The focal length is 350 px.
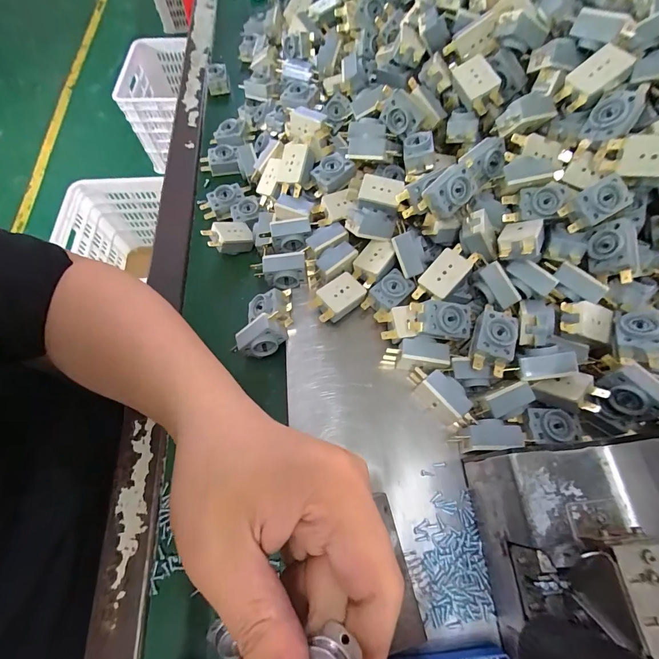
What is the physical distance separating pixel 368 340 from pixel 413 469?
0.109 m

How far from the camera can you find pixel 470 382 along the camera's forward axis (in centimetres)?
26.5

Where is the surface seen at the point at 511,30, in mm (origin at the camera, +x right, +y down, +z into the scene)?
(158, -259, 304)

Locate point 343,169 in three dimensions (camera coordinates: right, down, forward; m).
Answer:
(0.013, -0.148, 0.326)

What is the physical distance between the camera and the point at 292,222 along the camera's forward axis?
0.319 metres

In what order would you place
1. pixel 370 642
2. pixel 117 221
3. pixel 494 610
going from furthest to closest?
pixel 117 221 > pixel 494 610 > pixel 370 642

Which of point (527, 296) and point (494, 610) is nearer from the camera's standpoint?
point (494, 610)

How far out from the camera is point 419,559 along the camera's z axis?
23.4 centimetres

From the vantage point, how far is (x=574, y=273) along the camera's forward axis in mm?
272

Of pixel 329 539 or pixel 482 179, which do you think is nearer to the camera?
pixel 329 539

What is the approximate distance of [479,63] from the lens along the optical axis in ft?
0.991

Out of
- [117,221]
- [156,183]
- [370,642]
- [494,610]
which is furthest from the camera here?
[117,221]

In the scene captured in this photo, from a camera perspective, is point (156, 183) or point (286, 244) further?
point (156, 183)

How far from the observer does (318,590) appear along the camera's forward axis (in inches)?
5.07

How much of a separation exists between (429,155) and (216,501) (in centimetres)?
30.2

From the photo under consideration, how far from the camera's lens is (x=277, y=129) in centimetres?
39.8

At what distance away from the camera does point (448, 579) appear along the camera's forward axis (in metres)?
0.230

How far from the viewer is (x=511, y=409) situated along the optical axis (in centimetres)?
25.5

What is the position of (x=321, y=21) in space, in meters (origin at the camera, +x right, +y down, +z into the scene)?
(-0.010, -0.404, 0.460)

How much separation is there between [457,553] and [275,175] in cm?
35.4

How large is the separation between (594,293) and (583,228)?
5.1 centimetres

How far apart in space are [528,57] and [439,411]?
31.8 centimetres

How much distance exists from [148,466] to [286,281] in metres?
0.188
